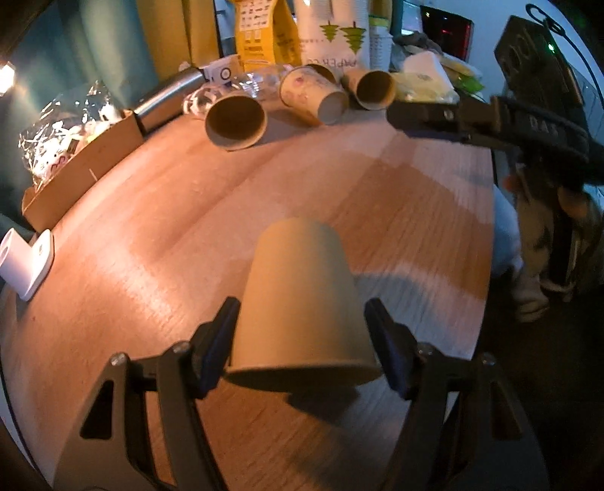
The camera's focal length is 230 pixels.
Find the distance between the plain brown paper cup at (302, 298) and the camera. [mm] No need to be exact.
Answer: 87mm
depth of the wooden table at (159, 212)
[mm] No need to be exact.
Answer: 207mm
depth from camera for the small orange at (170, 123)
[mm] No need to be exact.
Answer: I can't see the small orange here.
